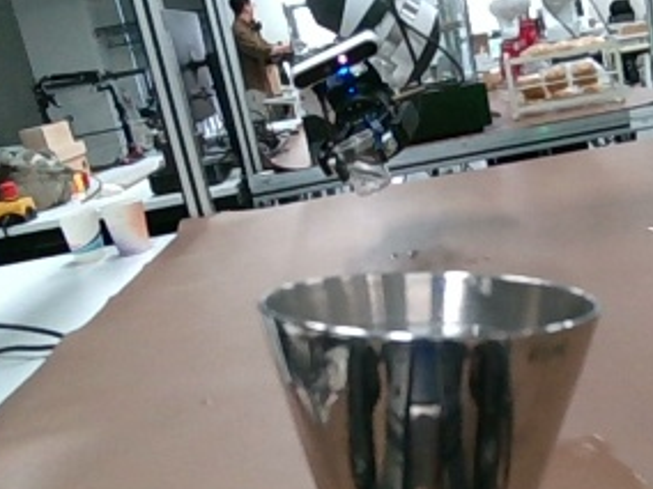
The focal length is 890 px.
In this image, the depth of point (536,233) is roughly 109.2 cm.
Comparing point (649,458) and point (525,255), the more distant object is point (525,255).
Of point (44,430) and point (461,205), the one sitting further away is point (461,205).
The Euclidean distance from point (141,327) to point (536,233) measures 48.0 cm.
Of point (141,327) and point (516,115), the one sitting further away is point (516,115).
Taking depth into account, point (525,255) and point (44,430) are 52.1 cm apart.
